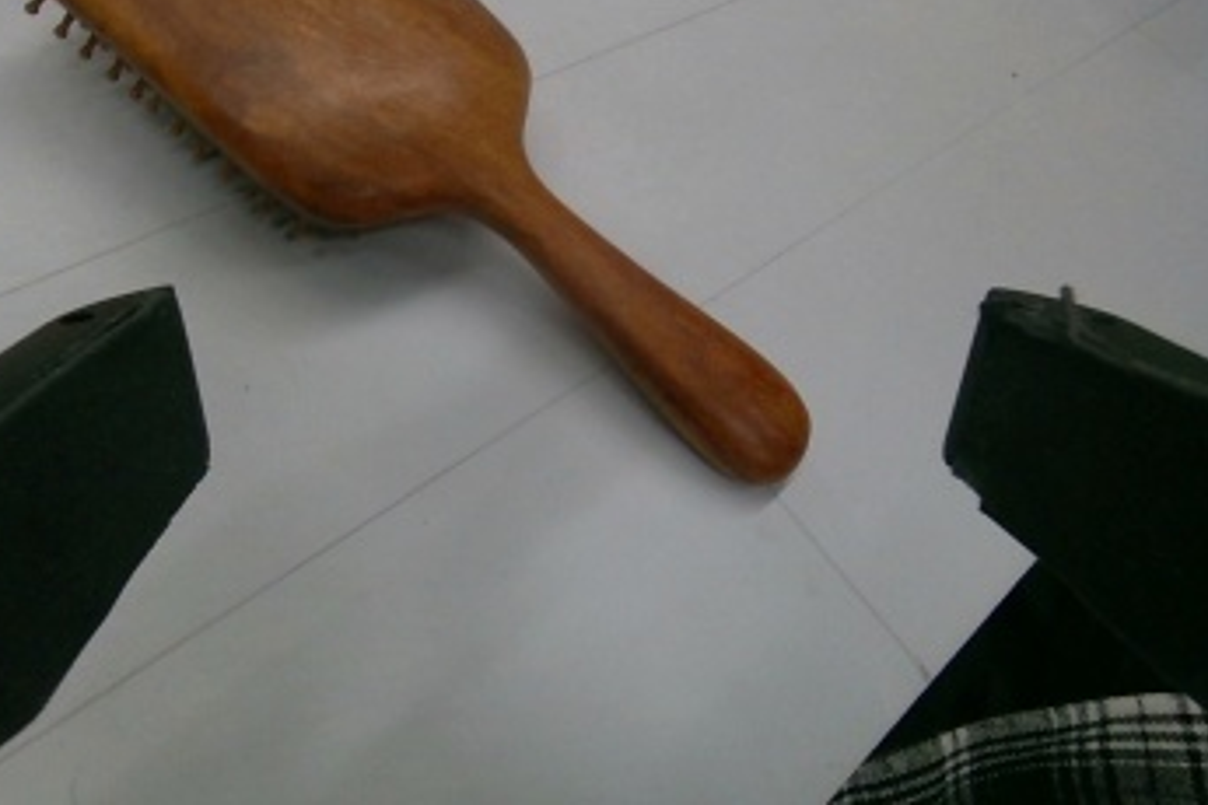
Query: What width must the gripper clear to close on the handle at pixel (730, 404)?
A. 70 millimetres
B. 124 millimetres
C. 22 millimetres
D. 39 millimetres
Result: C
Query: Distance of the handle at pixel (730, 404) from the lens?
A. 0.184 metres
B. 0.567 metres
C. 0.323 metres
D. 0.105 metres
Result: A
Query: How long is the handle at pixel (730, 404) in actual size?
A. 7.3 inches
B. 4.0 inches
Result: B
